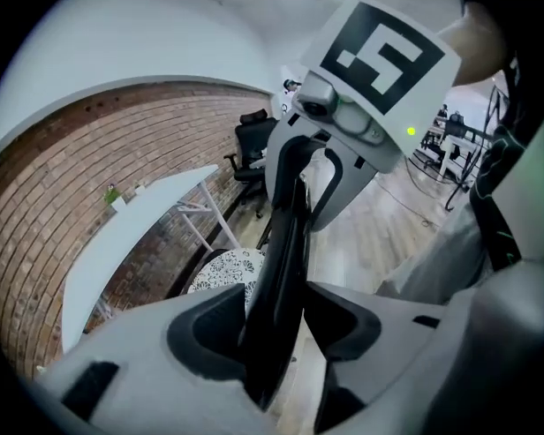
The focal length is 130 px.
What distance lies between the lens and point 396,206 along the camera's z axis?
1134 millimetres

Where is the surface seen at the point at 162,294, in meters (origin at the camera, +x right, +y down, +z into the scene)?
(-0.822, 0.575, 0.745)

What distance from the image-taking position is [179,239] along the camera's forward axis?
3.092 feet

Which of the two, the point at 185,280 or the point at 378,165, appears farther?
the point at 185,280

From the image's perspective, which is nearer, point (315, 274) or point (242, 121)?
point (315, 274)

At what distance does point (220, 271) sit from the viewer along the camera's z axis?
0.527 m

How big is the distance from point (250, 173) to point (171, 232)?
83.2 cm

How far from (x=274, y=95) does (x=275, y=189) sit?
3.452m

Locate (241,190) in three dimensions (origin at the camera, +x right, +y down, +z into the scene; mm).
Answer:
(-403, -363, 1719)

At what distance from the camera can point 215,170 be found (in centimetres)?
52.2

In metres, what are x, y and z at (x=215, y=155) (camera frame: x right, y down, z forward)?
(-0.579, -0.631, 1.227)

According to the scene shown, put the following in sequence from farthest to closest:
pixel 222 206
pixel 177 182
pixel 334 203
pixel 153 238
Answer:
pixel 222 206 → pixel 153 238 → pixel 177 182 → pixel 334 203

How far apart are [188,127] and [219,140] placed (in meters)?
0.398

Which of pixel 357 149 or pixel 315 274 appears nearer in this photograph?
pixel 357 149

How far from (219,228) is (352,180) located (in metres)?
1.422

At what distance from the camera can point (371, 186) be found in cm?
145.2

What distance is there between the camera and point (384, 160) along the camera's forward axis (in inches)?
3.25

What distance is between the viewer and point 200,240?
1.006m

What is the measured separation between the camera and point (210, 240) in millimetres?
1249

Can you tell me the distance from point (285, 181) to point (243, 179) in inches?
44.56

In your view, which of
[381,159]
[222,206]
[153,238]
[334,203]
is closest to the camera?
[381,159]

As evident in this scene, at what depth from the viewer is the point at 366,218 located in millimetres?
1104

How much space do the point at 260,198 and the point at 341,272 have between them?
1.248m
